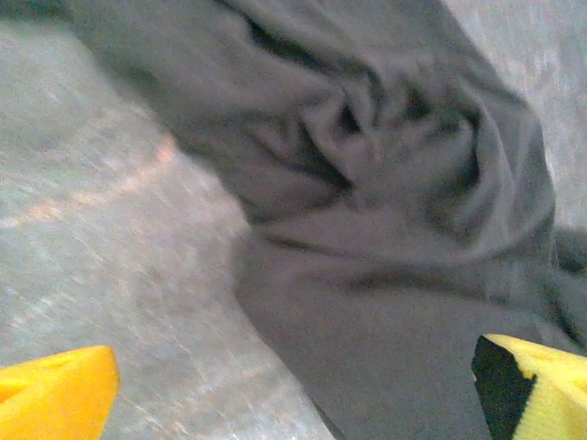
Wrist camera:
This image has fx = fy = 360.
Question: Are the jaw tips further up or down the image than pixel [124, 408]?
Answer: The jaw tips are further up in the image.

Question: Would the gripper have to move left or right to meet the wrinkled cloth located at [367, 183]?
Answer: That's right.

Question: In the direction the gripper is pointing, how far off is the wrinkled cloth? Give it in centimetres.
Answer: Approximately 13 centimetres.

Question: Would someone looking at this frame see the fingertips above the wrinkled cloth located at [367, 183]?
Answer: No.

